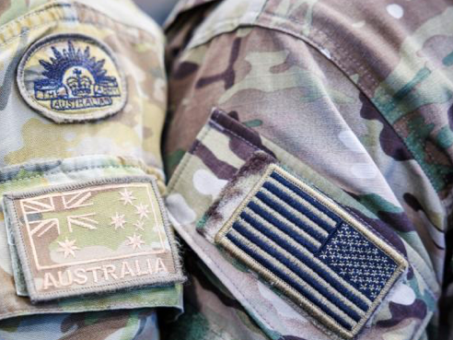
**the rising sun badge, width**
5.8 centimeters.

